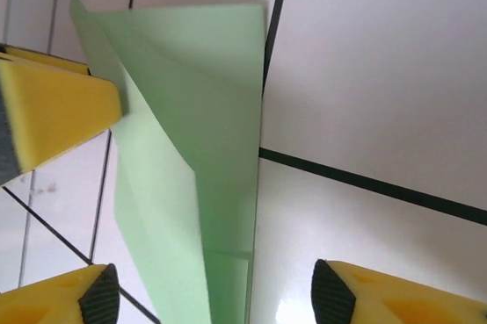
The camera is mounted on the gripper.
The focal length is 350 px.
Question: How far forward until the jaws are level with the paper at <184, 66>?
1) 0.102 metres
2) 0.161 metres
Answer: 1)

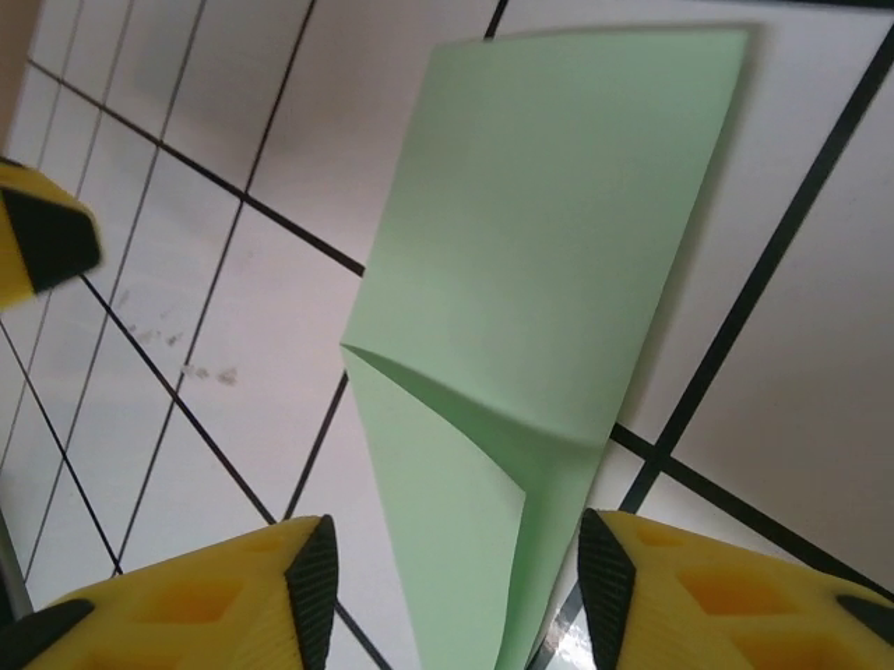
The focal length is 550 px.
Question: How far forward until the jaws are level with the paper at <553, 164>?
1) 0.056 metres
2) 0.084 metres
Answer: 2)

